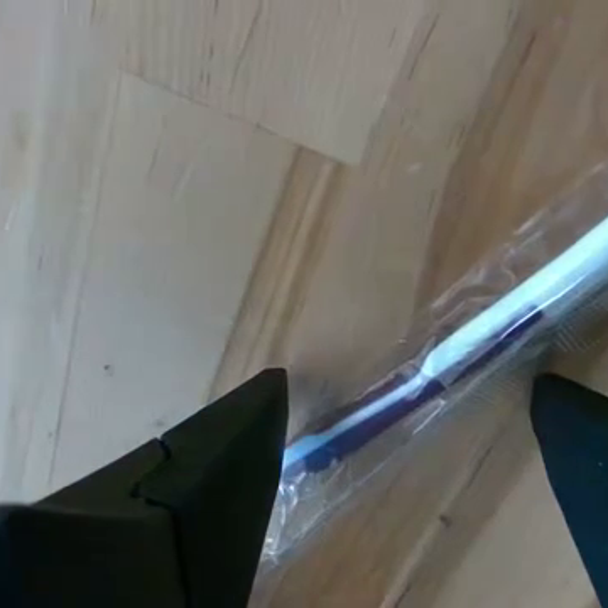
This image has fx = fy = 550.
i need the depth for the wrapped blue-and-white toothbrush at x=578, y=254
8.5cm

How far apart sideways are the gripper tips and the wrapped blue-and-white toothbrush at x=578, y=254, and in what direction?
right 2.3cm

